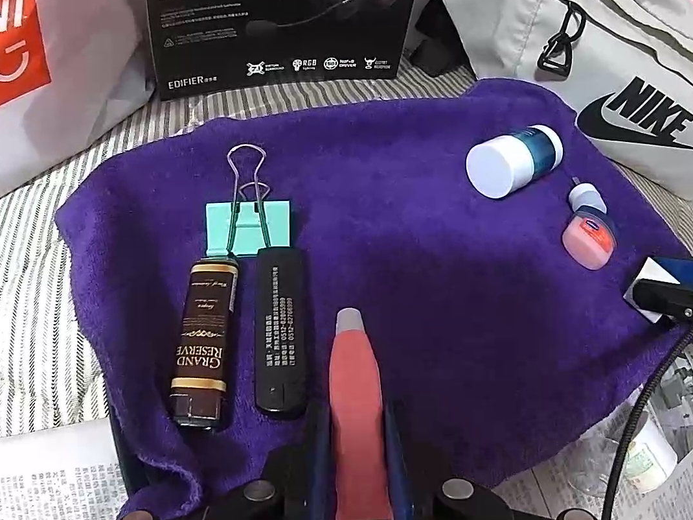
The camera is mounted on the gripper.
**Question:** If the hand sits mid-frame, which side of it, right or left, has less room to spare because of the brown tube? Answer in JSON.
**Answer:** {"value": "left"}

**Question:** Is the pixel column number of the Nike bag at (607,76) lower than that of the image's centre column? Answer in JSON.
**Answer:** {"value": "no"}

